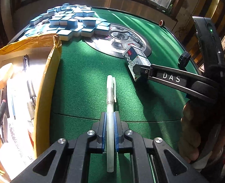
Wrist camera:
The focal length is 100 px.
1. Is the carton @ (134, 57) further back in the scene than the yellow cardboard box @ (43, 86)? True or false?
true
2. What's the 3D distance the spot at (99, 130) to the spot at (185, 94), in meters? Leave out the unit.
0.262
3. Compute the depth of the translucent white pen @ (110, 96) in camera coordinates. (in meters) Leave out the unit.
0.134
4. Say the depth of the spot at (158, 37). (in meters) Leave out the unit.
0.366
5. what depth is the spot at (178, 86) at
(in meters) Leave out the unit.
0.074
